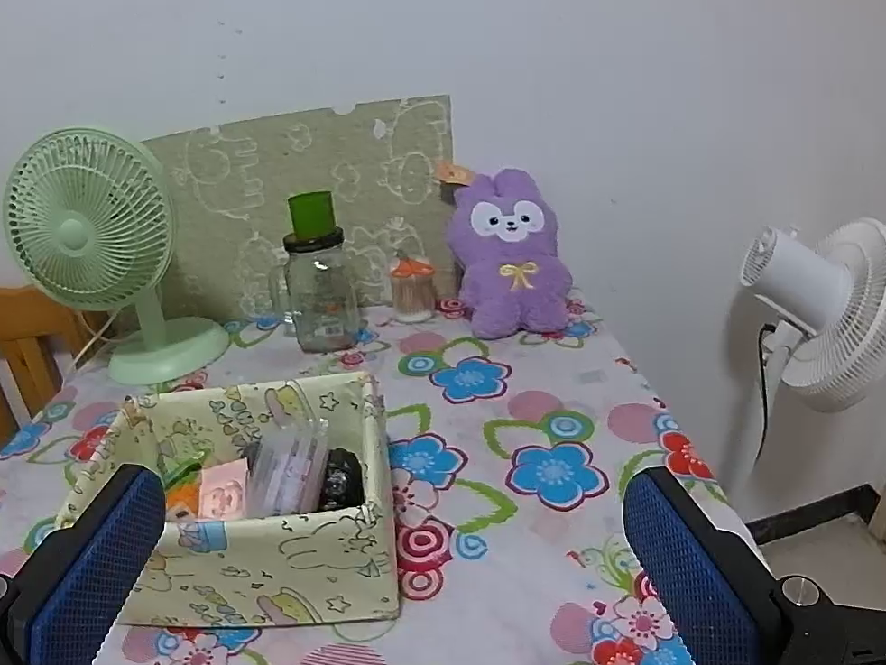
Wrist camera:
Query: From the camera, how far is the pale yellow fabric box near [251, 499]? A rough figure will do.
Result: 33 cm
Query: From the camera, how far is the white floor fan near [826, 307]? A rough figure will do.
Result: 58 cm
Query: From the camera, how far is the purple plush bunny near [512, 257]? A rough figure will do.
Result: 64 cm
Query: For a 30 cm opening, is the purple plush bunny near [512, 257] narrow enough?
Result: Yes
